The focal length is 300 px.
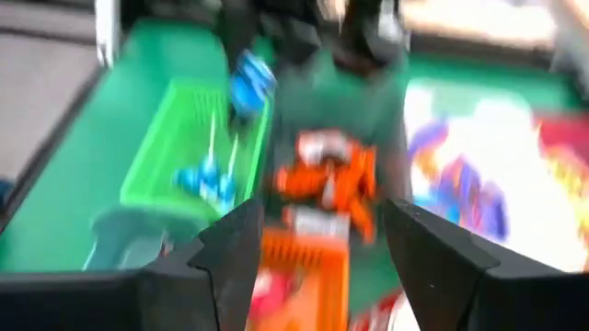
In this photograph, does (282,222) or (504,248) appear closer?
(504,248)

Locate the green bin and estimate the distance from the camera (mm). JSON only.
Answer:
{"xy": [189, 157], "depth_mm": 353}

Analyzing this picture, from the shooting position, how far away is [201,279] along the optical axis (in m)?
0.06

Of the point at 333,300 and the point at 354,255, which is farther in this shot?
the point at 354,255

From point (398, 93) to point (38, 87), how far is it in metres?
1.72

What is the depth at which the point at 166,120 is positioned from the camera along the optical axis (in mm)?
321

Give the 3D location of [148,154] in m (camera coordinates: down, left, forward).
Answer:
(-0.009, 0.141, 0.293)

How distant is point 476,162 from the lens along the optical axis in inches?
14.64

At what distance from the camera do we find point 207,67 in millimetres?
444

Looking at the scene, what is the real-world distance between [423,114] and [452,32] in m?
0.28

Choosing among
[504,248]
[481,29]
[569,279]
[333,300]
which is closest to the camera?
[569,279]

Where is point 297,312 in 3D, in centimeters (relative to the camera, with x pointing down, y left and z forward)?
(13.5, -0.5, 27.3)

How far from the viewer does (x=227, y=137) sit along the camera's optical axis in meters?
0.37

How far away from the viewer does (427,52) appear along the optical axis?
0.49 metres

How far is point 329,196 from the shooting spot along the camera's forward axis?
0.30 meters

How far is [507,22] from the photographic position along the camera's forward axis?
58.1cm

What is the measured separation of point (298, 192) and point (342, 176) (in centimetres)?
5.0

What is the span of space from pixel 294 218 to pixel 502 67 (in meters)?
0.46
